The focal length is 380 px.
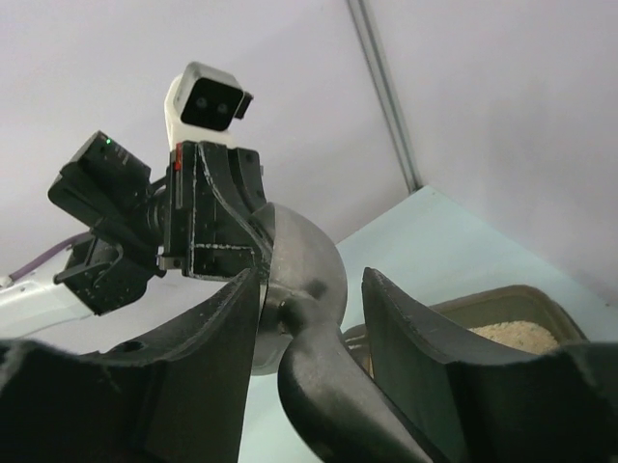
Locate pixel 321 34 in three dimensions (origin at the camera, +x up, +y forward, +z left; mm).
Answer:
(360, 676, -14)

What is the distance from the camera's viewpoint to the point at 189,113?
0.918 feet

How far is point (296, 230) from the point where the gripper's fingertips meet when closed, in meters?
0.026

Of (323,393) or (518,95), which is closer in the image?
(323,393)

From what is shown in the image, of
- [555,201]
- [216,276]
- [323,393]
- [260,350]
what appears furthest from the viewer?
[555,201]

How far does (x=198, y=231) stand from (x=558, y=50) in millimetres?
408

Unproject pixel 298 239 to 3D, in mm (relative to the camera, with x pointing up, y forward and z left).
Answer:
(-2, 163, 6)

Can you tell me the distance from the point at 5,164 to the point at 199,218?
0.530 metres

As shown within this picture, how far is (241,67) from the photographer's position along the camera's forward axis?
2.146 ft

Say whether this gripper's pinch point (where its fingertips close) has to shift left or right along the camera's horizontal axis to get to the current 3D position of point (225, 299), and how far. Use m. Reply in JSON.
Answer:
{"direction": "left", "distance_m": 0.024}

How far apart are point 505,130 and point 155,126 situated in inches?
22.08

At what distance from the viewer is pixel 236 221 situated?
0.851 feet

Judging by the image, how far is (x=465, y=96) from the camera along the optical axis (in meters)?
0.574

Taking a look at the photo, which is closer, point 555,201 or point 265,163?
point 555,201

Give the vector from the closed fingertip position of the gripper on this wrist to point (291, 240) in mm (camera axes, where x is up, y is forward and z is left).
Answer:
(14, 12, 8)

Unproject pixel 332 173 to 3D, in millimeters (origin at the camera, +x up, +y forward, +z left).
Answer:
(135, 841, -43)

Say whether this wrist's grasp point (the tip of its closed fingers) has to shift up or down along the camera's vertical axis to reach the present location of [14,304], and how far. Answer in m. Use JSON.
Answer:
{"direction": "down", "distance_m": 0.048}

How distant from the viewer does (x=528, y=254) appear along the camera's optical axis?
0.659 meters

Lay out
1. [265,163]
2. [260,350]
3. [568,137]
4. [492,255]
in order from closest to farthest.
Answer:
1. [260,350]
2. [568,137]
3. [492,255]
4. [265,163]

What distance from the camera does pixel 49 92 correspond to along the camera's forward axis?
1.854ft

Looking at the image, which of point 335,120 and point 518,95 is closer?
point 518,95

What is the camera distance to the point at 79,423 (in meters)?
0.042

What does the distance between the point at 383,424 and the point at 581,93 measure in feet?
1.515

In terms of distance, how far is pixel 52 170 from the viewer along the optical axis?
2.041 ft

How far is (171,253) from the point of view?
26.7 centimetres

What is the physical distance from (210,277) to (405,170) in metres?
0.722

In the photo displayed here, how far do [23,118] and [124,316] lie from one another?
0.443m
